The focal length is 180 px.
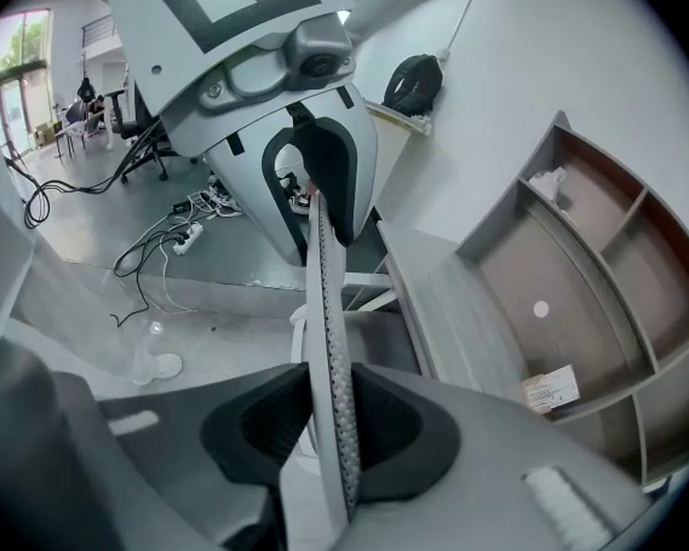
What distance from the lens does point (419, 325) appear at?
1.194 feet

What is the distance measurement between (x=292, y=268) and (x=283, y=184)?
1.902ft

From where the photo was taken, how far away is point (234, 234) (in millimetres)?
873

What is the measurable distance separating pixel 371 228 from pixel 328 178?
4.245ft

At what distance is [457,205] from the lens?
2.522ft

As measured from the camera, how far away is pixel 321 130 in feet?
0.287

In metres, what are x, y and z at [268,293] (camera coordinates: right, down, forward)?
(-0.350, 0.085, 0.798)

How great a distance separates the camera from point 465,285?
0.521m

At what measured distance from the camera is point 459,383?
0.297 meters

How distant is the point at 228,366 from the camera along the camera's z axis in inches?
28.69

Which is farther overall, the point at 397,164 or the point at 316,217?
the point at 397,164

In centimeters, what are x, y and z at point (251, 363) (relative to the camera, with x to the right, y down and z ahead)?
(-45.0, 43.6, 78.0)

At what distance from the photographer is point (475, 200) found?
67.6cm

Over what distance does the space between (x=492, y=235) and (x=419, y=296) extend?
0.445 meters

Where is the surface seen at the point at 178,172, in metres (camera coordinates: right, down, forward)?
(-1.361, -0.860, 1.051)

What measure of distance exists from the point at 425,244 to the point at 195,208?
1.232 m

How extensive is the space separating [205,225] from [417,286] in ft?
3.481

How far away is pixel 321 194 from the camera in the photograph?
142 millimetres

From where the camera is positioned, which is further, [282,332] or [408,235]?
[282,332]

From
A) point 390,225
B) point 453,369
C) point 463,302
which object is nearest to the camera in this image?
point 453,369

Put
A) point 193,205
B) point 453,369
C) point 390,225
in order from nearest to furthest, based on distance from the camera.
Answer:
point 453,369
point 390,225
point 193,205

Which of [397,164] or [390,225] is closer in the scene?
[390,225]

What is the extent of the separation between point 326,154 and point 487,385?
503 millimetres
